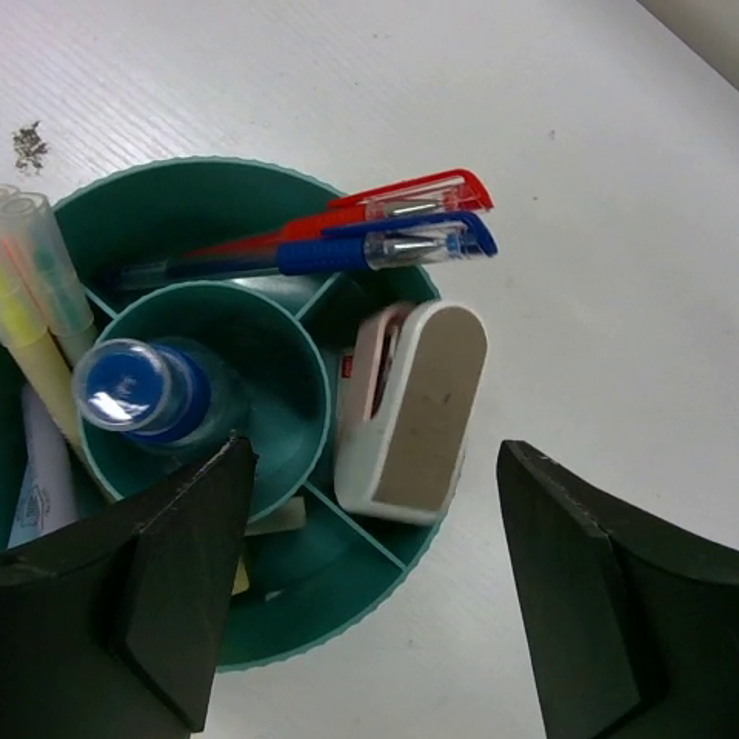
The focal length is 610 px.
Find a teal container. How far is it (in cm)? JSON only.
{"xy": [333, 611], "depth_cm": 18.9}
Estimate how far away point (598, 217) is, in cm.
30.0
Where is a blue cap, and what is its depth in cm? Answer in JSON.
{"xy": [133, 387], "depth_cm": 10.9}
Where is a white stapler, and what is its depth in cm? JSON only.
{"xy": [416, 401], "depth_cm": 17.1}
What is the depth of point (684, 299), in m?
0.30
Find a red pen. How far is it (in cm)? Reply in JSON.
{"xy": [393, 202], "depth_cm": 17.2}
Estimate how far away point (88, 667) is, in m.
0.07
